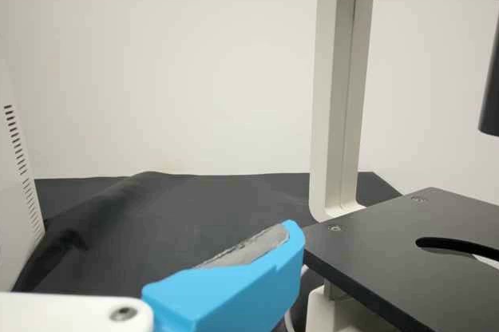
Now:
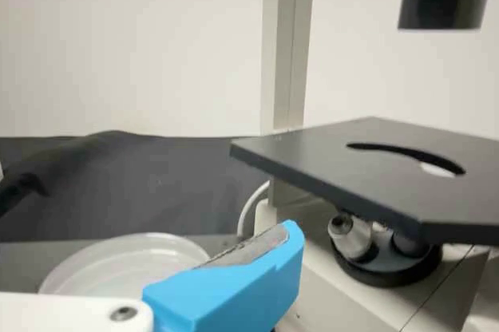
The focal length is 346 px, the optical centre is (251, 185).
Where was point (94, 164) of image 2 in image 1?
[131, 210]
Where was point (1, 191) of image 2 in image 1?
[43, 250]
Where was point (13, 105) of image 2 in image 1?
[54, 150]
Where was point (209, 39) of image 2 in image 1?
[241, 81]
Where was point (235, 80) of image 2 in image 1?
[266, 119]
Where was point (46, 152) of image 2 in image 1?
[86, 202]
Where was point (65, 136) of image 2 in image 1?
[102, 178]
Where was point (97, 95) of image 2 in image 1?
[132, 138]
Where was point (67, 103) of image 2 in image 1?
[104, 147]
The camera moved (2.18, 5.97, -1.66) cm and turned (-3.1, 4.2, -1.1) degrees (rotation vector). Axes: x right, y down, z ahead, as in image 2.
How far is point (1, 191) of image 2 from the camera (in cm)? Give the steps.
Same point in image 1: (43, 250)
Lens distortion: small
Corrected for the turn = (43, 250) rotated by (3.1, -4.2, 1.1) degrees = (8, 229)
Disparity in y = 229 - 191 = 38 px
Pixels from centre = 229 - 185 = 44 px
Depth = (focal length * move down - pixels from centre * move ahead) / disparity = (346 * 5.97 - 44 * (-1.66)) / 38 = (2065.62 - (-73.04)) / 38 = 2138.66 / 38 = 56.3 cm
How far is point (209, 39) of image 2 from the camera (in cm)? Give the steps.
Same point in image 1: (241, 81)
Lens distortion: small
Corrected for the turn = (241, 81) rotated by (3.1, -4.2, 1.1) degrees = (217, 59)
Disparity in y = 59 - 39 = 20 px
Pixels from centre = 59 - 185 = -126 px
Depth = (focal length * move down - pixels from centre * move ahead) / disparity = (346 * 5.97 - (-126) * (-1.66)) / 20 = (2065.62 - 209.16) / 20 = 1856.46 / 20 = 92.8 cm
